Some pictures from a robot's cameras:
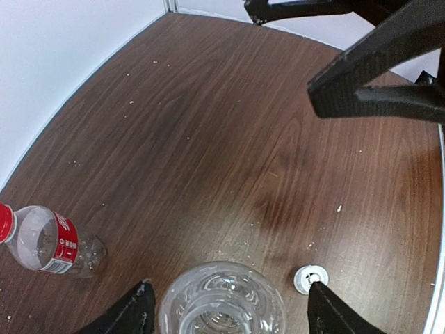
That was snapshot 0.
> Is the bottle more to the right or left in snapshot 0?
left
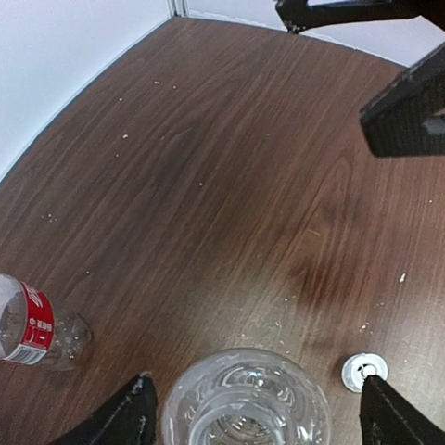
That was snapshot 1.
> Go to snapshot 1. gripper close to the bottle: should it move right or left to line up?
left
